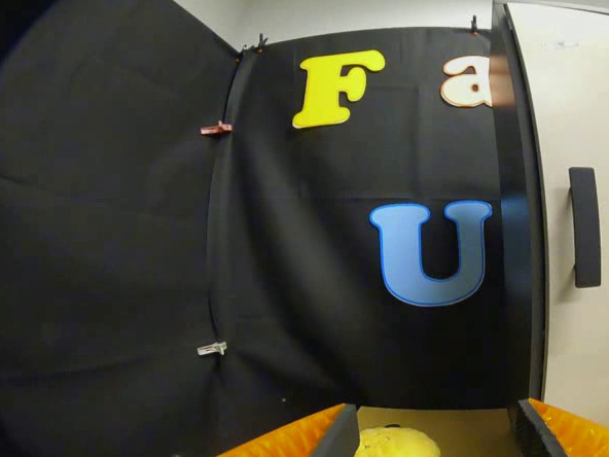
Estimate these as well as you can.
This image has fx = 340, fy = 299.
depth of the spot at x=559, y=455
[A] 3.7cm
[B] 5.6cm
[C] 8.6cm
B
Determine the distance from the spot at x=578, y=74 to the spot at x=279, y=371.
[A] 30.5cm
[B] 111.3cm
[C] 72.3cm
[D] 46.9cm
B
How far apart, point to point, are the spot at x=581, y=141 and the spot at x=490, y=137?
[A] 57.2cm
[B] 23.0cm
[C] 90.3cm
[D] 36.3cm
A
Which of the spot at x=490, y=137 and the spot at x=578, y=74 is the camera farther from?
[A] the spot at x=490, y=137
[B] the spot at x=578, y=74
A
